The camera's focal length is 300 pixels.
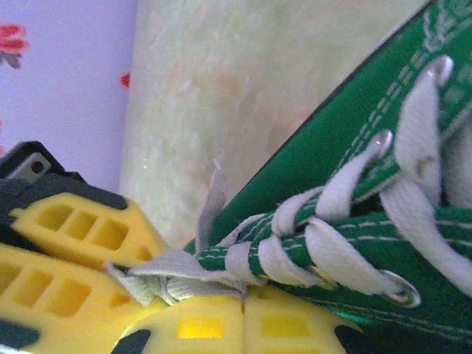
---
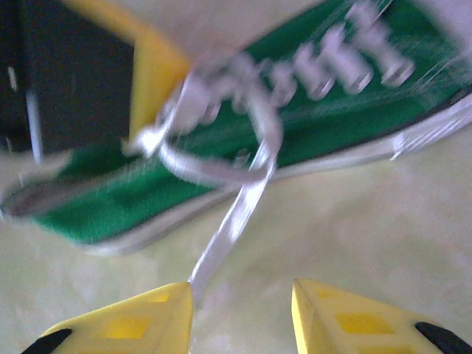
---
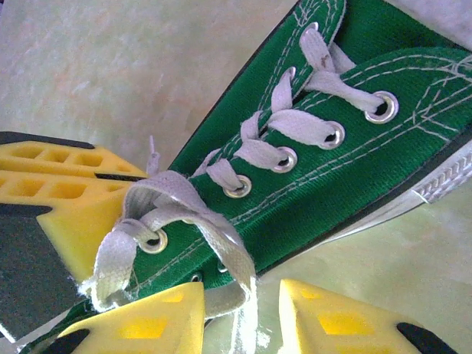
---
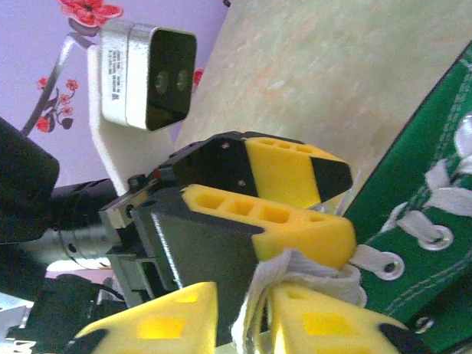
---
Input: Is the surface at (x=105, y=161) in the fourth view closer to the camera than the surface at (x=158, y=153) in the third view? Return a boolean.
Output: true
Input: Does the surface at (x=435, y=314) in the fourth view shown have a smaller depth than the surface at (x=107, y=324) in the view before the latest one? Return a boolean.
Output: false
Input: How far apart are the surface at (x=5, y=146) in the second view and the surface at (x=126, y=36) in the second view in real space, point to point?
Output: approx. 2.4 inches
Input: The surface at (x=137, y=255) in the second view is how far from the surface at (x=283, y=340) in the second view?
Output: approx. 3.6 inches
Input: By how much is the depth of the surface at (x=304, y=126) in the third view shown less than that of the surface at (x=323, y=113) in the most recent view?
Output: 5.4 inches
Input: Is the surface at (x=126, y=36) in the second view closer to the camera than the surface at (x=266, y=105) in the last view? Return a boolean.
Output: true
